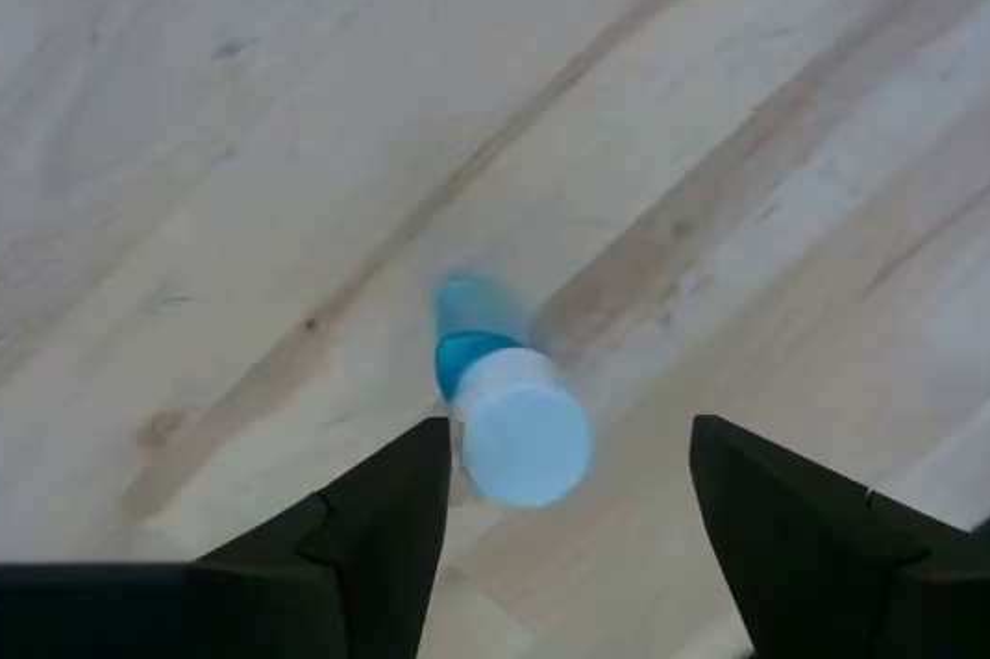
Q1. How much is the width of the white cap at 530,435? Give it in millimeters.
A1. It measures about 21 millimeters.

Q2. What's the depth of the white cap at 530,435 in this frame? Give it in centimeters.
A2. Looks like 9.9 centimeters.

